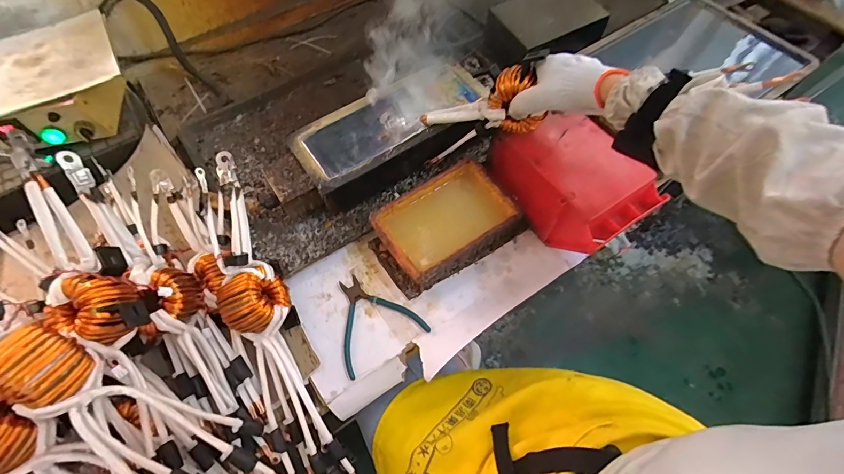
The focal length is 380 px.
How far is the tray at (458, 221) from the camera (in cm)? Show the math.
Opposite edges: (380, 263), (503, 192)
True size across the view: about 22.4 cm
Apparent size = sqrt((503 - 380)^2 + (263 - 192)^2) = 142 px
Distance = focal length * true size / apparent size = 380 * 22.4 / 142 = 59.9 cm
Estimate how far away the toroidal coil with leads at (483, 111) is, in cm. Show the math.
Opposite edges: (421, 123), (549, 49)
True size across the view: about 22.4 cm
Apparent size = sqrt((549 - 421)^2 + (123 - 49)^2) = 148 px
Distance = focal length * true size / apparent size = 380 * 22.4 / 148 = 57.5 cm
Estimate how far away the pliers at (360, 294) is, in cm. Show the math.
Opposite edges: (348, 377), (429, 325)
True size across the view: about 14.1 cm
Apparent size = sqrt((429 - 348)^2 + (377 - 325)^2) = 96 px
Distance = focal length * true size / apparent size = 380 * 14.1 / 96 = 55.8 cm
